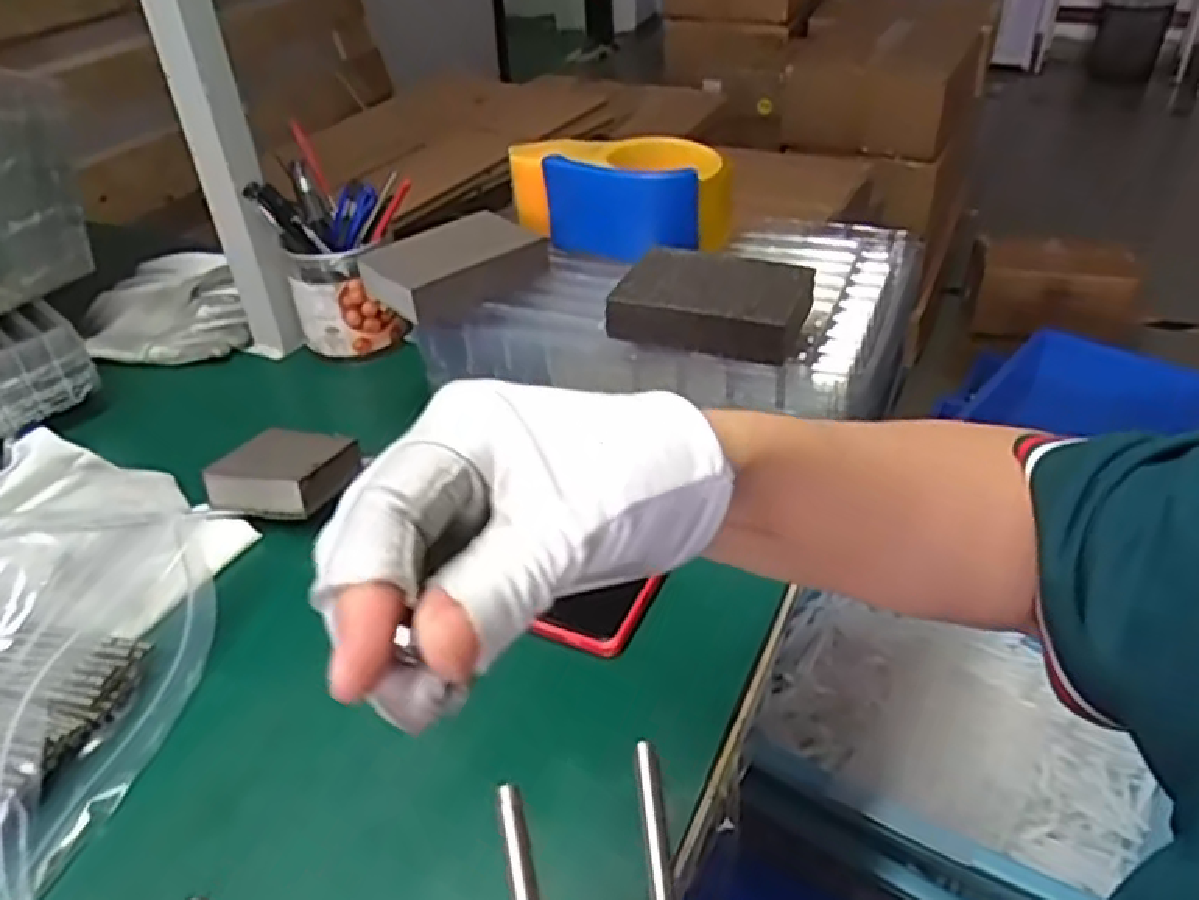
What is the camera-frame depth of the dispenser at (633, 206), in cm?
61.6
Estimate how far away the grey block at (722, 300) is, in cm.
51.1
